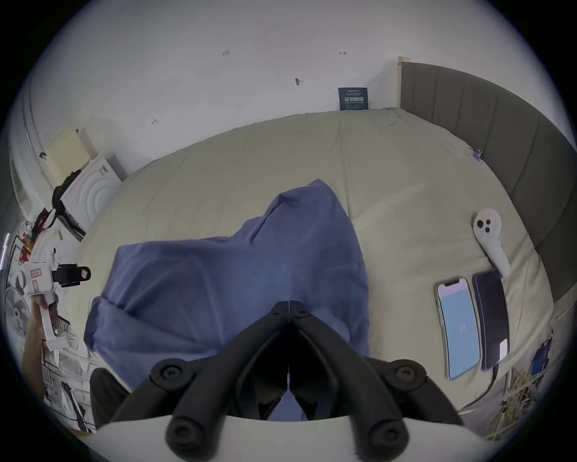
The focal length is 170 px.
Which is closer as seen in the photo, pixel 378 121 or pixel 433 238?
pixel 433 238

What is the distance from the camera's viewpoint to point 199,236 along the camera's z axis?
0.310m

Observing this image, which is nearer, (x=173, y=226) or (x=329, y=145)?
(x=173, y=226)

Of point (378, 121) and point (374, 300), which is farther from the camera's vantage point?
point (378, 121)

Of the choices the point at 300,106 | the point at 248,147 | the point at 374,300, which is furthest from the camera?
the point at 300,106

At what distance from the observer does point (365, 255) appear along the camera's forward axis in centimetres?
23.0

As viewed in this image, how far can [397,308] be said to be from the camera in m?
0.178

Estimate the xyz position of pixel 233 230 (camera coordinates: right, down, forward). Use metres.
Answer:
(-0.100, -0.001, 0.302)

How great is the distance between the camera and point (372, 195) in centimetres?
29.1

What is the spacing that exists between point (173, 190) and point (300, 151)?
1.346 feet

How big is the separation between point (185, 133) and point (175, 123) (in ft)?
0.317

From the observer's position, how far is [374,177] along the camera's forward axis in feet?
1.046

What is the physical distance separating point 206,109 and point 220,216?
2.786 feet

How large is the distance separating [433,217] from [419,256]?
0.318 ft

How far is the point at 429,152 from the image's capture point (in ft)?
1.109

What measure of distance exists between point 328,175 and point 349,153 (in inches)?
4.34

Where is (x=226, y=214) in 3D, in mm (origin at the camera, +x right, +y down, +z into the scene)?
(-127, -33, 333)

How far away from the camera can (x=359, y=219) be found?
0.877 ft

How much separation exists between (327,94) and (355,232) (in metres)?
0.953

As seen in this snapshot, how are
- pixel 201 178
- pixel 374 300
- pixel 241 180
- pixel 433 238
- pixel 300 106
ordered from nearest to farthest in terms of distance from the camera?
pixel 374 300 < pixel 433 238 < pixel 241 180 < pixel 201 178 < pixel 300 106

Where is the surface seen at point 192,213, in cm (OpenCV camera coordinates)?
(-22.4, -4.1, 35.9)

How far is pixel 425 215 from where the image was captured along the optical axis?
0.800 ft

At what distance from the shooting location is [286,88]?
28.99 inches
